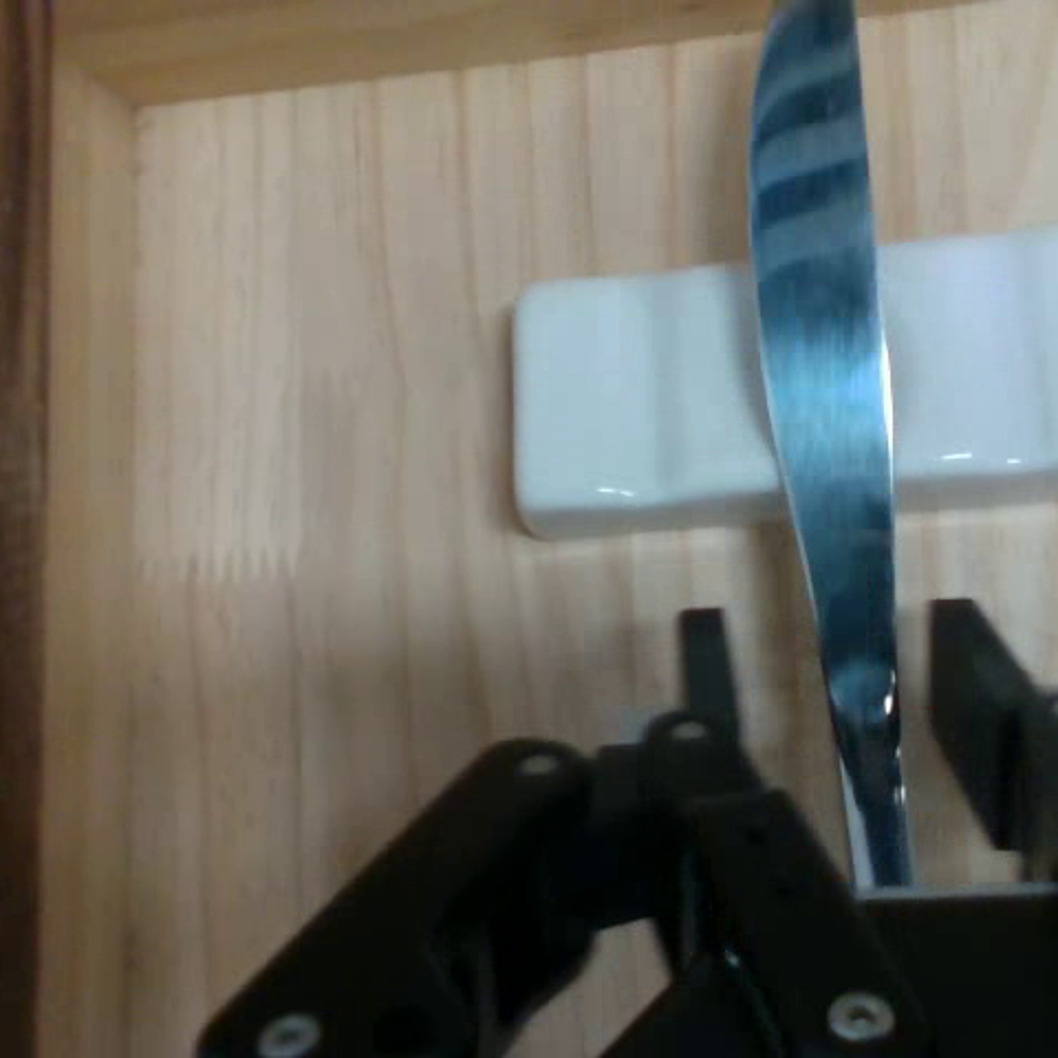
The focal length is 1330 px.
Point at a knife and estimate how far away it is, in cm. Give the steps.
Pixel: (812, 210)
Opposite edges: (776, 448), (890, 438)
Size in pixels = sqrt((890 - 776)**2 + (448 - 438)**2) = 114 px
Real size ~ 1.8 cm
Depth = focal length * real size / size in pixels = 1330 * 1.8 / 114 = 21.0 cm
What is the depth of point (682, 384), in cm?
21.7
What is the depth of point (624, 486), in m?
0.216
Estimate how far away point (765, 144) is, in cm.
22.0
